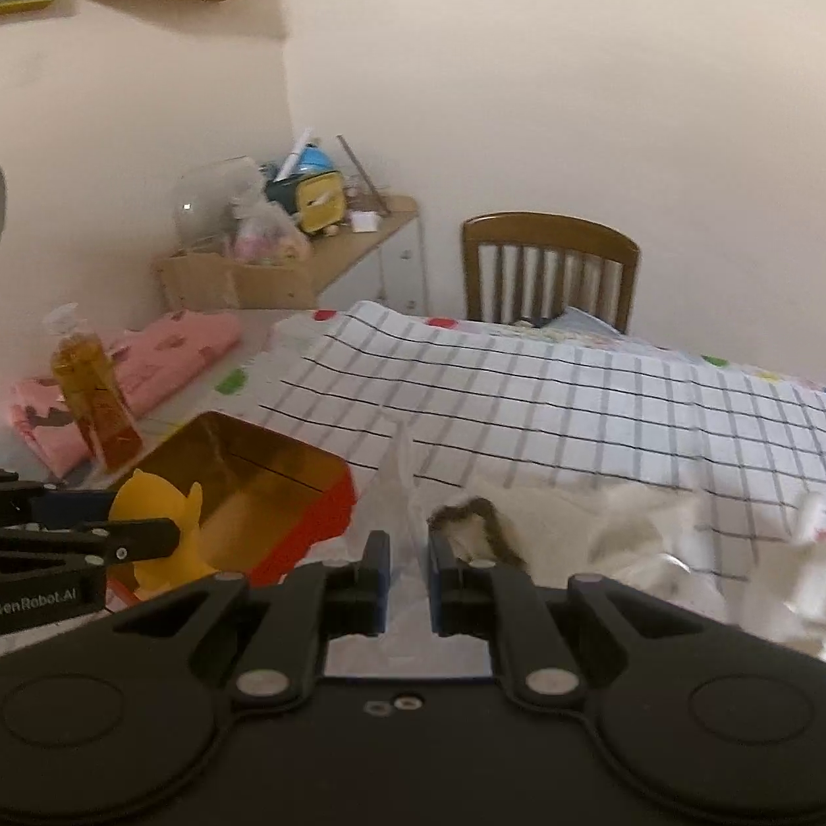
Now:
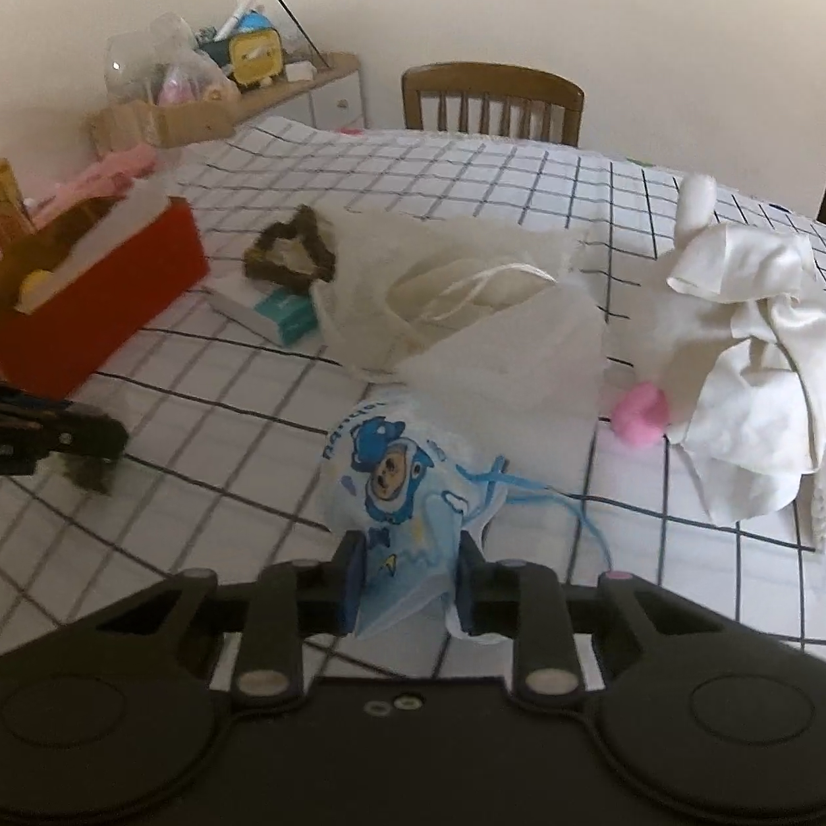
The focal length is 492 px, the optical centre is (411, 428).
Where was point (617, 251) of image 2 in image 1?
[718, 496]
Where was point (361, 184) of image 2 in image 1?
[482, 410]
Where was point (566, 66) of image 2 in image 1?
[619, 216]
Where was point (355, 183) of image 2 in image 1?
[476, 408]
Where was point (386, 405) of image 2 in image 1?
hidden
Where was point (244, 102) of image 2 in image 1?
[318, 259]
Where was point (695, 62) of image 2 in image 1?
[738, 202]
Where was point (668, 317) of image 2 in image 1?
[781, 622]
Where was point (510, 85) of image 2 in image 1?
[568, 239]
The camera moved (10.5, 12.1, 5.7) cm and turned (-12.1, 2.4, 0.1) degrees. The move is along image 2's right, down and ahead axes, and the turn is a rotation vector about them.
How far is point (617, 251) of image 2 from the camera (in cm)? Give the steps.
Same point in image 1: (718, 496)
Lens distortion: too large to triangulate
Depth by eye ~ 34.9 cm
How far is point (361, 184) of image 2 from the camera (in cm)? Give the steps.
Same point in image 1: (482, 410)
Lens distortion: too large to triangulate
Depth by eye ~ 45.6 cm
